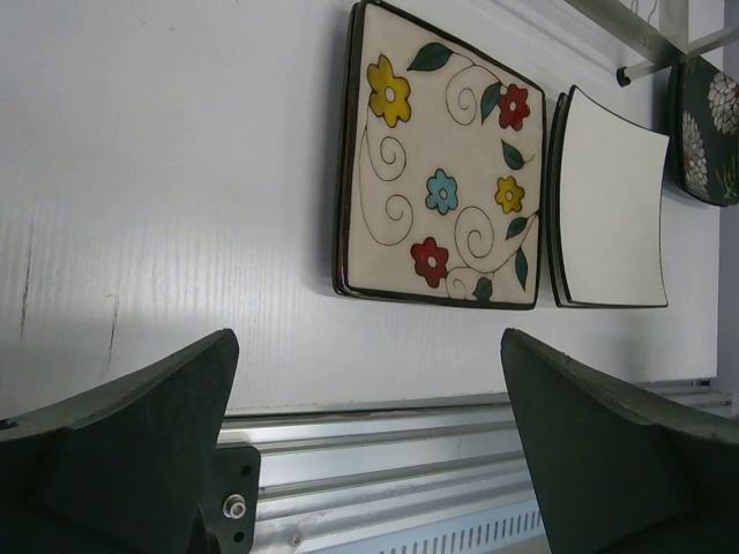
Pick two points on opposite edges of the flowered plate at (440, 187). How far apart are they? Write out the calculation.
Real size ≈ 20.9 cm
Edge pixels: (434, 303), (451, 36)
Apparent size = √((451 - 434)² + (303 - 36)²) = 268 px
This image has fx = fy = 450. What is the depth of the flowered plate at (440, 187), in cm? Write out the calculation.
Distance from the camera = focal length · real size / apparent size = 450 · 20.9 / 268 = 35.1 cm
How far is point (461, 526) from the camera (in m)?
0.40
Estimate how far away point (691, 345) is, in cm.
67.3
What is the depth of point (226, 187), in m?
0.29
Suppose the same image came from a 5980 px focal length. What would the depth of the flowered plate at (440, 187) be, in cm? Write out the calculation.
Distance from the camera = focal length · real size / apparent size = 5980 · 20.9 / 268 = 466.4 cm
